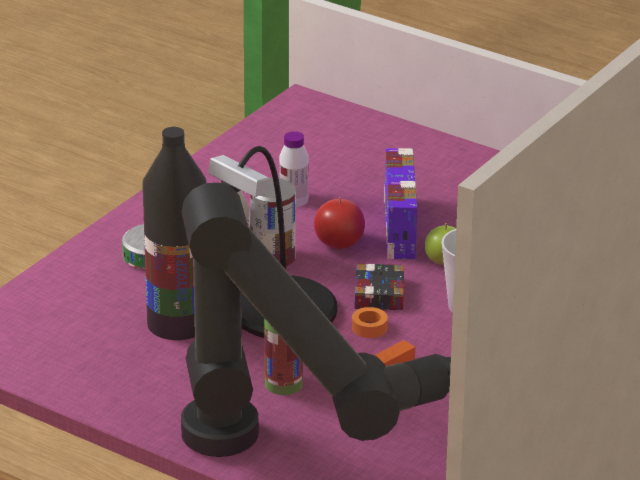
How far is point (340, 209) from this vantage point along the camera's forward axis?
3751 millimetres

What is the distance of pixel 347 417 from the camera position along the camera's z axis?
10.516ft

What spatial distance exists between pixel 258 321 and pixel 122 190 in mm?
1874

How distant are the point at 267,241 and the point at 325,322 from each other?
0.507 meters

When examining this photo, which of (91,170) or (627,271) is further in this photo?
(91,170)

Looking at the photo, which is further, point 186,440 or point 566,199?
point 186,440

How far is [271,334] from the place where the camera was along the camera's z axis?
3.421 metres

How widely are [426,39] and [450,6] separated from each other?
85.25 inches

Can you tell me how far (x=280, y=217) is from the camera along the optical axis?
3.546 metres

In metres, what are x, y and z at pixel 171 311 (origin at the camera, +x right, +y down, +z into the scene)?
(-0.207, 0.100, 3.552)

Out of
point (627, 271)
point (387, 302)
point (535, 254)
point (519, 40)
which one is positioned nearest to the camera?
point (535, 254)

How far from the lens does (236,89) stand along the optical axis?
5805 mm

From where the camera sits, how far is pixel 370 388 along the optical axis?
3.193 metres

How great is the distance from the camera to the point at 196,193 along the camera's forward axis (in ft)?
10.559

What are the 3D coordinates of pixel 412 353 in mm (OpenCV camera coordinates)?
(128, 157, 3511)

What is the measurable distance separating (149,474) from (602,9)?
6.948ft

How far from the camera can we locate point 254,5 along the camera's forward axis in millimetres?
5325
